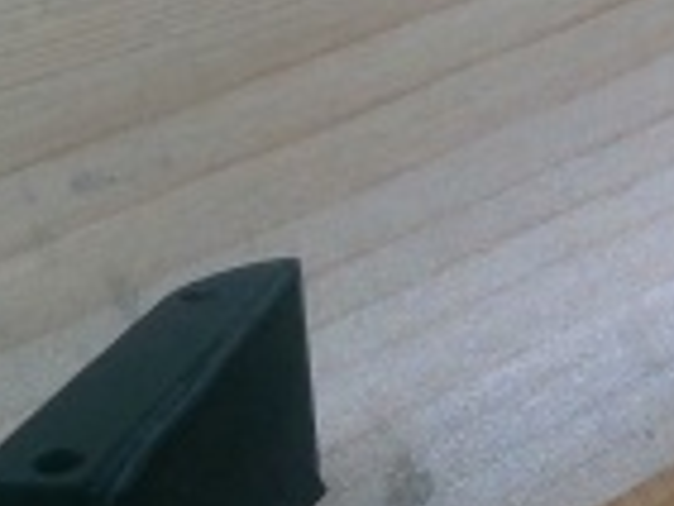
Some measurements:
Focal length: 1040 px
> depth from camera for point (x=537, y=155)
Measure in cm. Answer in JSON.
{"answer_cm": 14.3}
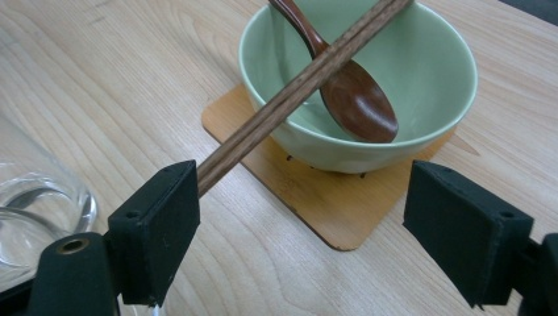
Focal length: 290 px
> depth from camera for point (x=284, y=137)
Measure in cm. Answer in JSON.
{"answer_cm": 14.3}
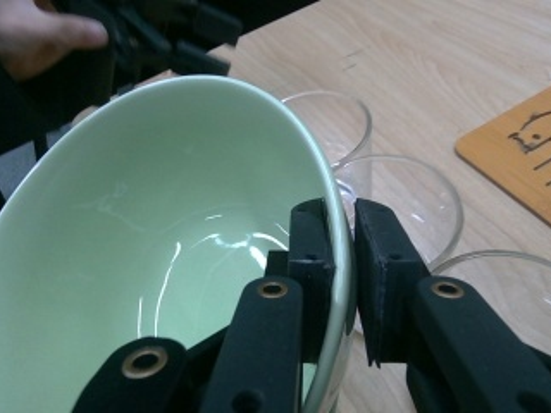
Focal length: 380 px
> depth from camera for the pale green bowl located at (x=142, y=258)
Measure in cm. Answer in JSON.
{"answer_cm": 18.9}
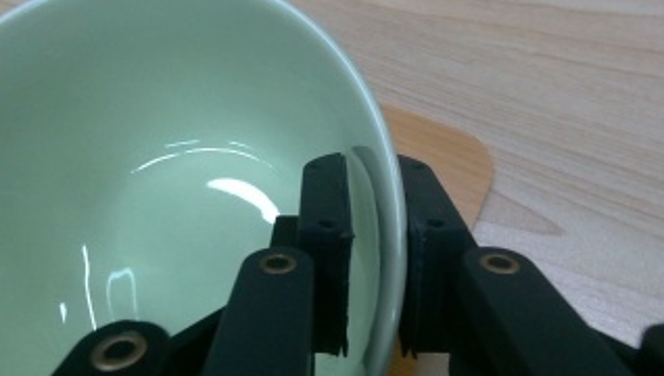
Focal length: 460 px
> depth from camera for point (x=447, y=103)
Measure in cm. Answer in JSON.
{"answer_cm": 14.8}
